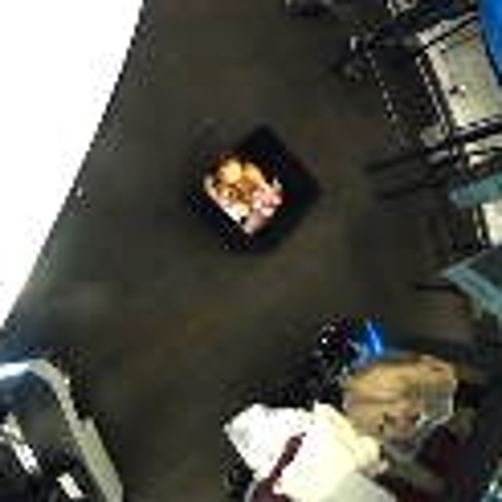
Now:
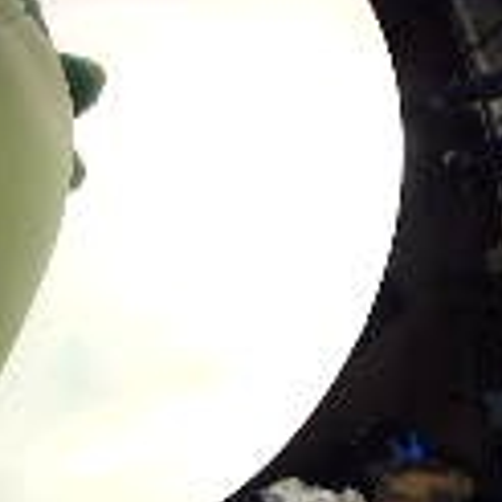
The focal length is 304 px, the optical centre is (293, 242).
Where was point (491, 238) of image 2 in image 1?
[421, 117]
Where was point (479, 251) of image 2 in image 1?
[410, 131]
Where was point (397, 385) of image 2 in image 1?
[351, 285]
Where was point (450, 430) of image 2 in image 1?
[427, 323]
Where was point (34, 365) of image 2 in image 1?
out of view
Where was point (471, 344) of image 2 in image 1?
[424, 229]
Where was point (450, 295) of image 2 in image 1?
[387, 181]
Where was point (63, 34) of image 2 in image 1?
out of view
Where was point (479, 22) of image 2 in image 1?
out of view
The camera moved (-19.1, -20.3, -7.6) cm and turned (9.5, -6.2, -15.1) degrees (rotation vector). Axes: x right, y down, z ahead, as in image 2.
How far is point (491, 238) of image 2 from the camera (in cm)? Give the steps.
In image 1: (421, 117)
Lens distortion: too large to triangulate
Depth by eye ~ 177.4 cm
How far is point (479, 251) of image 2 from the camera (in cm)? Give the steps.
In image 1: (410, 131)
Lens distortion: too large to triangulate
Depth by eye ~ 169.8 cm
